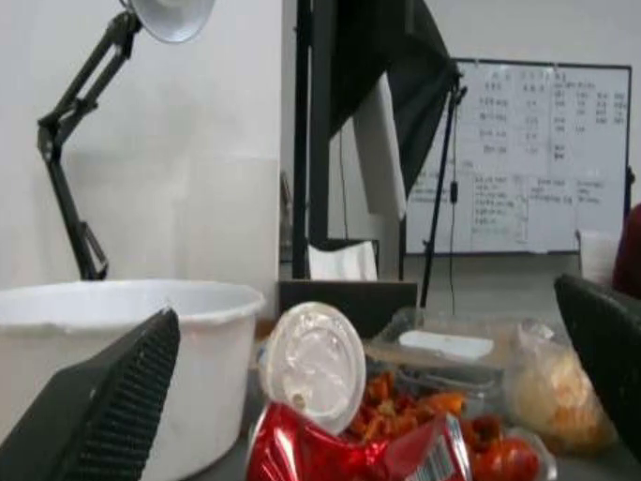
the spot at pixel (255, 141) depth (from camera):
79.5 centimeters
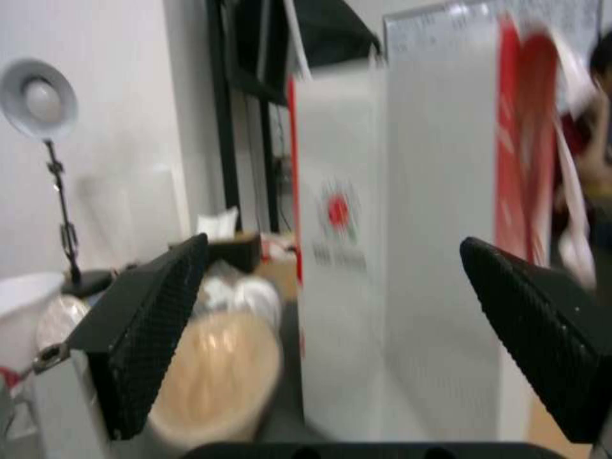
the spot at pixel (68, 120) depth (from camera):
66.6 centimeters
